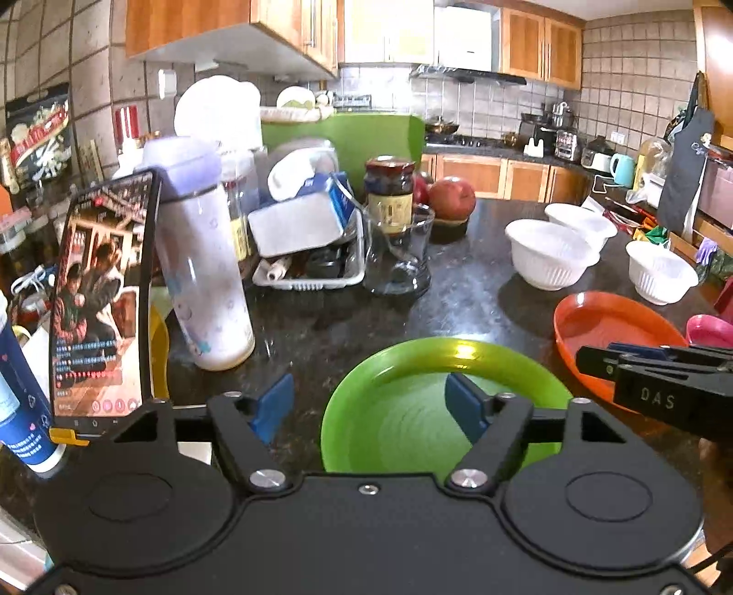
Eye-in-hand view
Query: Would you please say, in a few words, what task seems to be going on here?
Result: Handling tableware on a kitchen counter
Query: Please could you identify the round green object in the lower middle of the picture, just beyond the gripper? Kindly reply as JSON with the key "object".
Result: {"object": "plate"}
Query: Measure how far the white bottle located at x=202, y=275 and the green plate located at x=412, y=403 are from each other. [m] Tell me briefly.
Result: About 0.2 metres.
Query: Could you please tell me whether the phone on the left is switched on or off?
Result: Switched on
